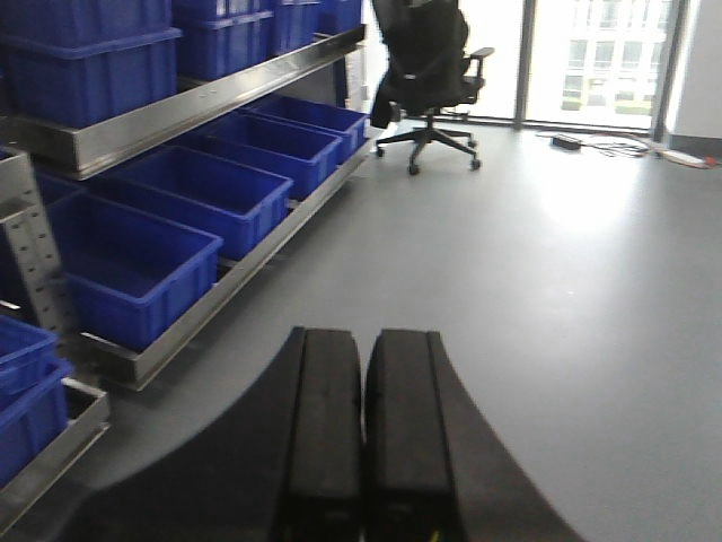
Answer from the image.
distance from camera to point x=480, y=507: 71 millimetres
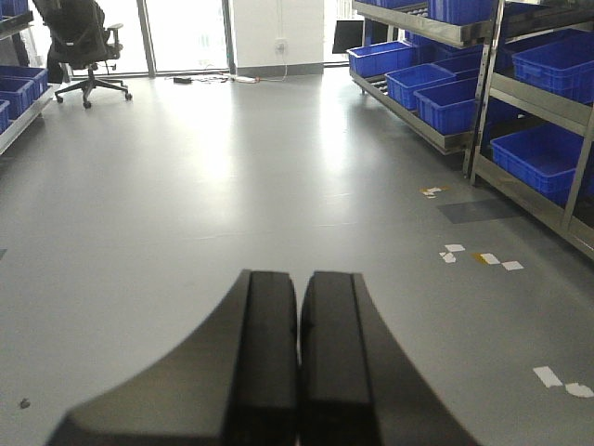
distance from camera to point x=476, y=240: 1901 millimetres
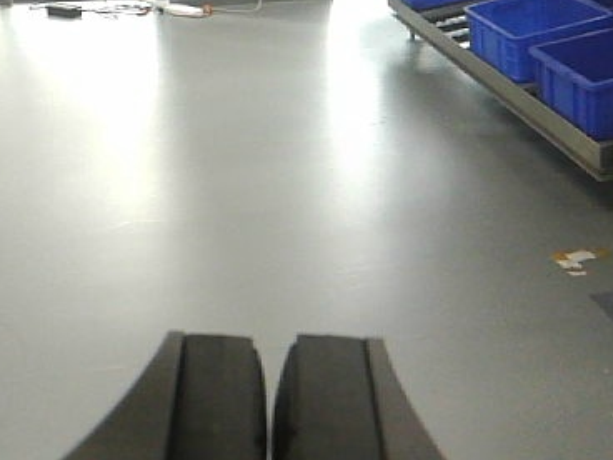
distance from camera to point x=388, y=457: 95 millimetres
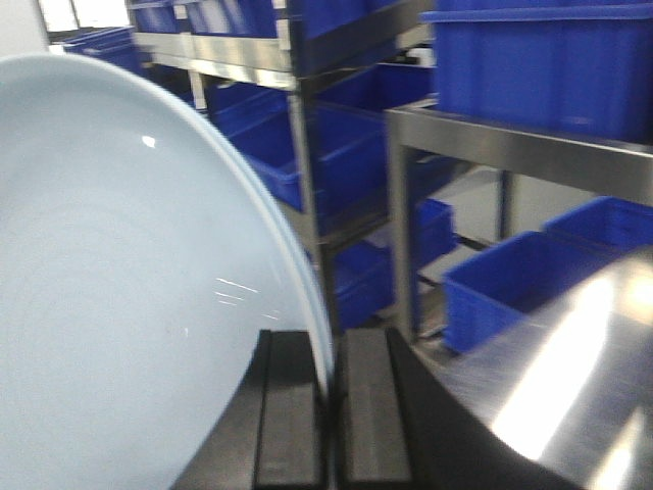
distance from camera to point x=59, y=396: 159 millimetres
